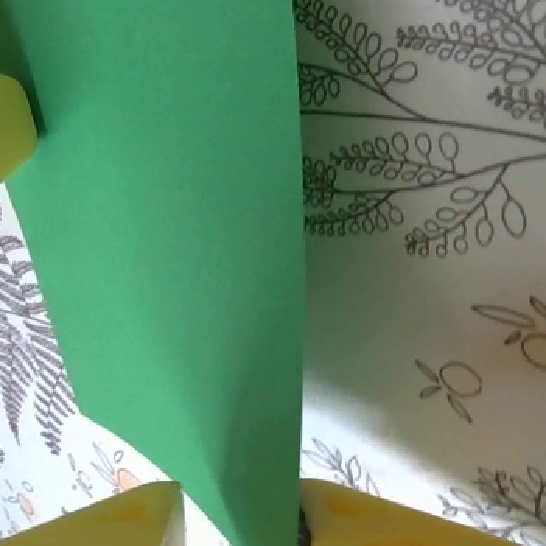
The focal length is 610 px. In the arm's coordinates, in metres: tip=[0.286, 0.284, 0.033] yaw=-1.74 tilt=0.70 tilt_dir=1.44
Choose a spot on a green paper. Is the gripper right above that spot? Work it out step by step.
Green paper: at (139, 19)
Spot straight below the gripper: (268, 475)
Gap right in the picture ~ -0.030 m
Gap up in the picture ~ 0.068 m
Picture right, in the arm's axes = (cos(yaw), sin(yaw)) = (cos(-1.74), sin(-1.74)) = (-0.168, -0.986)
Picture up, in the arm's axes = (-sin(yaw), cos(yaw)) = (0.986, -0.168)
Move = gap right * picture right + gap up * picture up = -0.030 * (-0.168, -0.986) + 0.068 * (0.986, -0.168) = (0.072, 0.018) m
New position = tip + move = (0.286, 0.284) + (0.072, 0.018) = (0.358, 0.302) m
Distance to move = sqrt(0.072**2 + 0.018**2) = 0.074 m
Lined up (within 0.02 m)? 0.074 >= 0.02, so no
